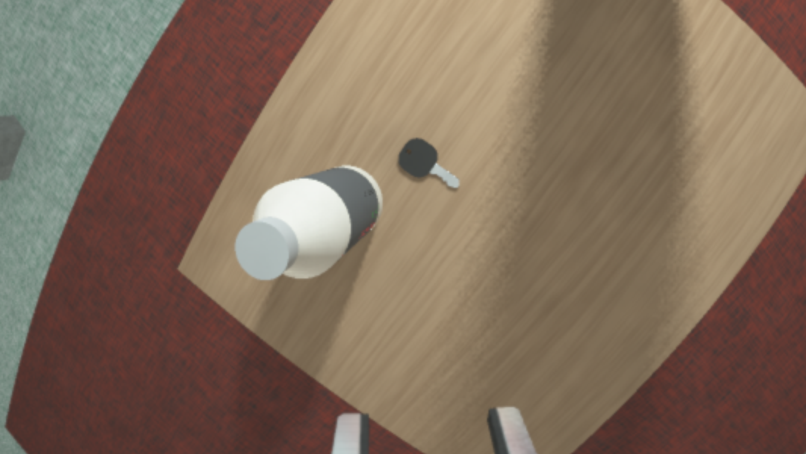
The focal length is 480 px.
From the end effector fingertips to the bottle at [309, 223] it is 15.9cm.
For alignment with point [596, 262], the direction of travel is right.
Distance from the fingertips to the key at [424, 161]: 26.4cm.
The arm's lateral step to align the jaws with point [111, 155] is 28.2cm left.
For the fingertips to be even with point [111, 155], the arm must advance 33.1cm.
